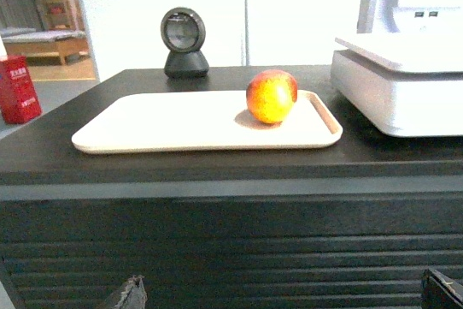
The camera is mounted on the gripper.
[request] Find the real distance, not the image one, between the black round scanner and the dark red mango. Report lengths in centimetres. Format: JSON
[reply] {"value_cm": 41.1}
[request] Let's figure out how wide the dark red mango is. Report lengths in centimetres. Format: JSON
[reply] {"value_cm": 6.0}
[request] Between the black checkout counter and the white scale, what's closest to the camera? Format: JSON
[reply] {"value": "white scale"}
